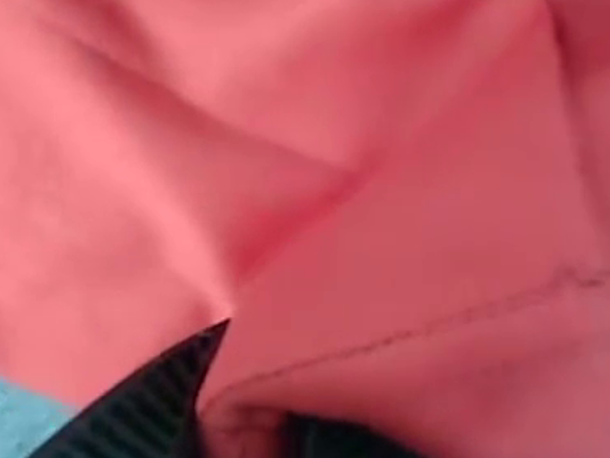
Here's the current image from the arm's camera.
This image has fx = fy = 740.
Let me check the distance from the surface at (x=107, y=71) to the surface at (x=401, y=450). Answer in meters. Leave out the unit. 0.086
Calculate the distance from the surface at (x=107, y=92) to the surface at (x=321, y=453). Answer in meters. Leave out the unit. 0.078
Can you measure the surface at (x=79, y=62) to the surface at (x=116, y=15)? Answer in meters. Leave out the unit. 0.012
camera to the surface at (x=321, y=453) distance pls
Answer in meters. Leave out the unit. 0.104
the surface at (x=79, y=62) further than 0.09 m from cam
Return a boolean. true
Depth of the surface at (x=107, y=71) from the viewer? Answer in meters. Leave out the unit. 0.138
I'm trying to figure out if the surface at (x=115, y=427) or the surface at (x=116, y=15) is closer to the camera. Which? surface at (x=115, y=427)
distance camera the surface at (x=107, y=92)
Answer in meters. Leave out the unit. 0.139
